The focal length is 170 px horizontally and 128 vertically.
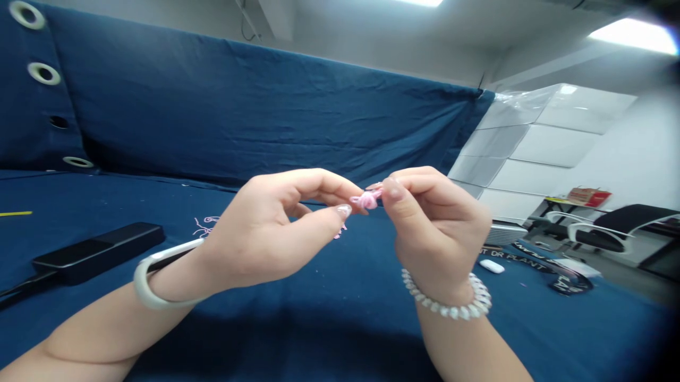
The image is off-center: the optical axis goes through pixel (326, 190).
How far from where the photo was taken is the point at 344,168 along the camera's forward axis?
69.9 cm

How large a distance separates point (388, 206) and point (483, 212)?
0.054 m

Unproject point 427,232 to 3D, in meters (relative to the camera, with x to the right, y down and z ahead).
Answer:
(0.059, 0.033, 0.098)

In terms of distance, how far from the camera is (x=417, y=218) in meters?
0.100

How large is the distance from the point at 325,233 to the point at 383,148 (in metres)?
0.684

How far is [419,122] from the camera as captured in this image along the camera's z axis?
62.3cm

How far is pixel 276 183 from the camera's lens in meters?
0.092

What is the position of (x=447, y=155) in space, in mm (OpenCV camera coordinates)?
(502, -197, 697)

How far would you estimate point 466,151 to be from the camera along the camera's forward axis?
657 millimetres

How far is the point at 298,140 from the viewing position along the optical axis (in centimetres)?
63.2

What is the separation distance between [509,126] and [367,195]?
72.7cm

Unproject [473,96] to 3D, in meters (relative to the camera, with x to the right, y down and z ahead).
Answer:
(0.502, -0.427, 0.571)

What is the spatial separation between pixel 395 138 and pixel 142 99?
3.072 feet

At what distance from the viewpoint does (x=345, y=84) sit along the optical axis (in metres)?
0.555

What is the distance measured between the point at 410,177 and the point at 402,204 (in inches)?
0.96

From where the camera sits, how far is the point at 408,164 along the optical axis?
70.5cm

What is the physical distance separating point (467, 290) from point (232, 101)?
787mm

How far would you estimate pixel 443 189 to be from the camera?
102 mm
